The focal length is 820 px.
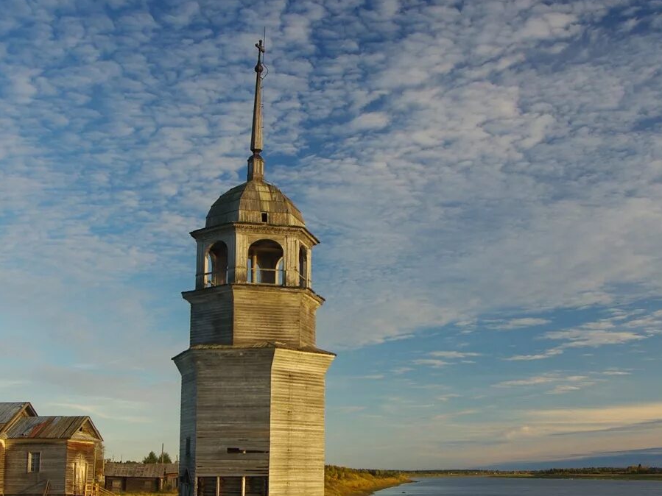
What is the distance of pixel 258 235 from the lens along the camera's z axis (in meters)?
23.9

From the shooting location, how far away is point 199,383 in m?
22.4

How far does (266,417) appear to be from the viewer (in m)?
21.9

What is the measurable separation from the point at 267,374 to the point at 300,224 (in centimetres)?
487

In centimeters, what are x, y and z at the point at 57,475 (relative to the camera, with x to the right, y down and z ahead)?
(-1227, 1028, 3640)

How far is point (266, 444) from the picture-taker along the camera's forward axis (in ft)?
71.5

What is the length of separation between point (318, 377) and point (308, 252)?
4022 millimetres

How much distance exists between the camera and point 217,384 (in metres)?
22.3

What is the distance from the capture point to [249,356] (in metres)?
22.3

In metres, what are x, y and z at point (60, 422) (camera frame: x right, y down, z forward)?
(-12.57, 8.17, 37.74)

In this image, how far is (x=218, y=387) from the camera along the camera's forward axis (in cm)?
2232

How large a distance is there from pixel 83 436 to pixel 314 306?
61.7 ft

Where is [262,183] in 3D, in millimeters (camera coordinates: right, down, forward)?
(-2068, -1904, 24955)

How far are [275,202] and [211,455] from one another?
7.58m

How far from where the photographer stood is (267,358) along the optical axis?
72.8ft

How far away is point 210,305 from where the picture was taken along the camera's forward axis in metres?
23.5

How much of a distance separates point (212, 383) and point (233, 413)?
1011 mm
